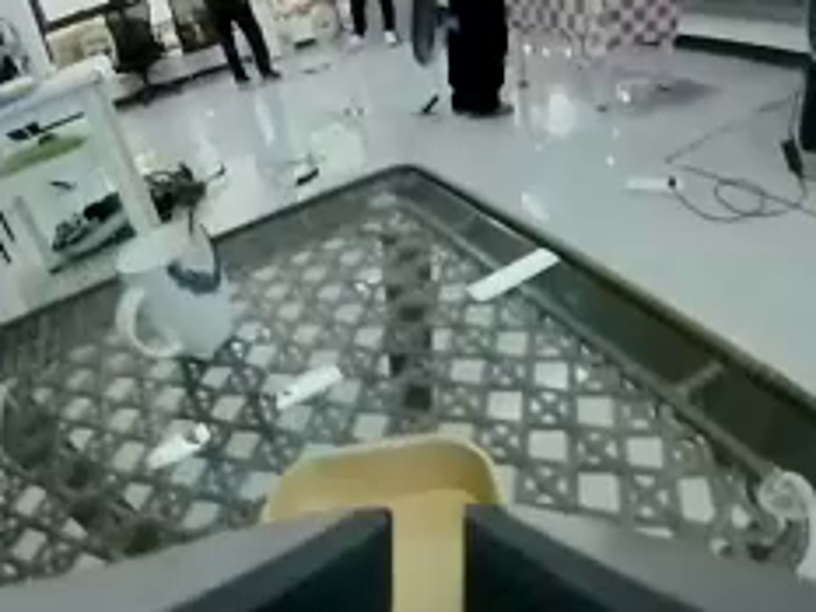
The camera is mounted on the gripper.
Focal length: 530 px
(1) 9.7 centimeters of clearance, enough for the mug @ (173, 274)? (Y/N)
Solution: Y
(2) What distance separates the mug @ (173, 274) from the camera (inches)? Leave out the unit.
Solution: 14.3
